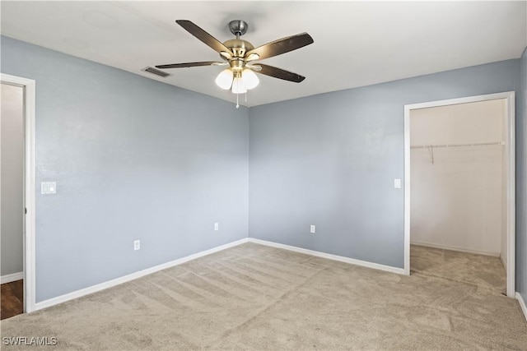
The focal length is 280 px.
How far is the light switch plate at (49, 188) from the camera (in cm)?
263.7
